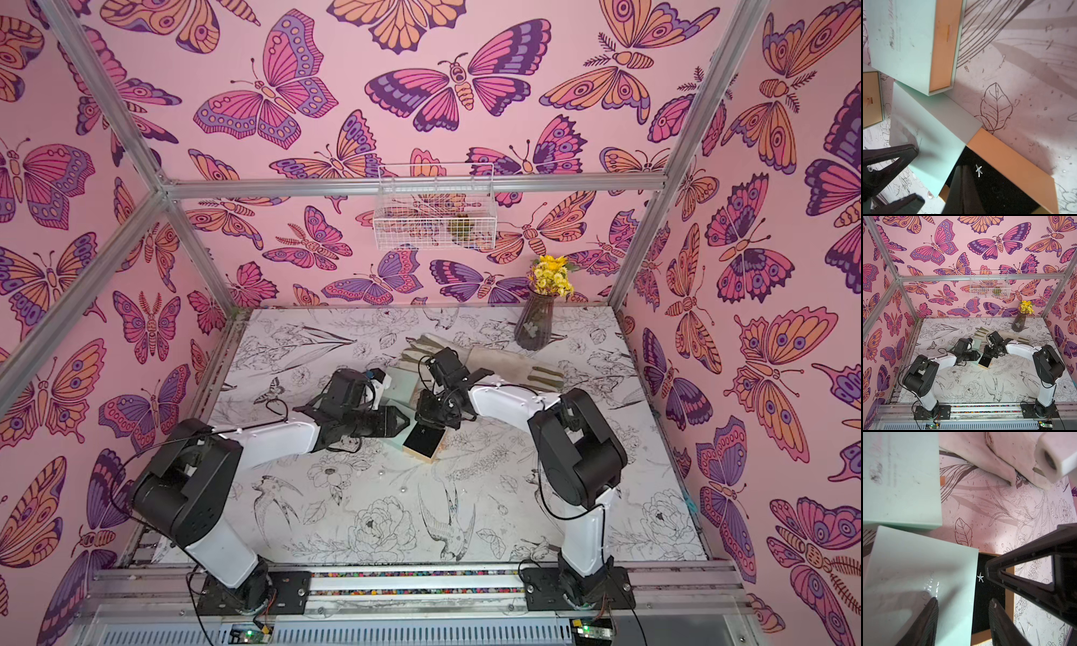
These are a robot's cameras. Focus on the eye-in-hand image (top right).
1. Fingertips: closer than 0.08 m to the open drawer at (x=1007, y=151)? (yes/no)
yes
